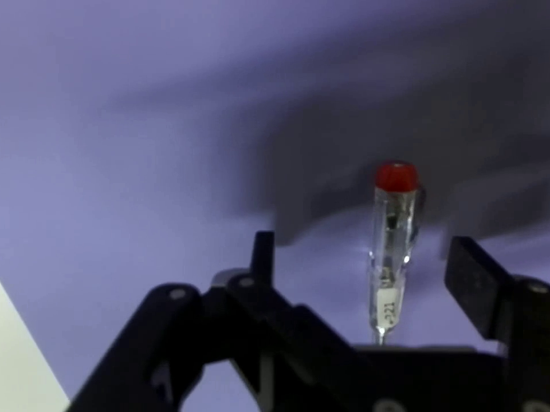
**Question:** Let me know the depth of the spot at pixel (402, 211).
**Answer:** 17 centimeters

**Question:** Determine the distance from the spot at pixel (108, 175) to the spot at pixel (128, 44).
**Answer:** 5 centimeters

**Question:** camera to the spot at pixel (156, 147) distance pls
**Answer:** 17 centimeters

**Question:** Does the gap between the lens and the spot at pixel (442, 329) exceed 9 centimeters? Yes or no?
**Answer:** Yes

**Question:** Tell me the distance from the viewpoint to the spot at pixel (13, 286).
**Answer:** 20 centimeters

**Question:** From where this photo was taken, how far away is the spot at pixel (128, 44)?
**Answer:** 16 centimeters

